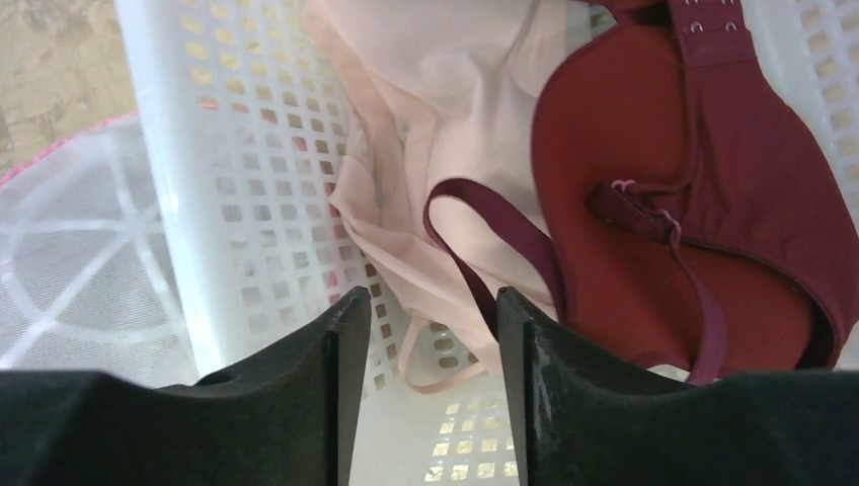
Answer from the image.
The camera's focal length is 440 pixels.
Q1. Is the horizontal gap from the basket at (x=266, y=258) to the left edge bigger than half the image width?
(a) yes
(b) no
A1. b

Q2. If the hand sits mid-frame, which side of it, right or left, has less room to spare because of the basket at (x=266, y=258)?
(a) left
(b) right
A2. a

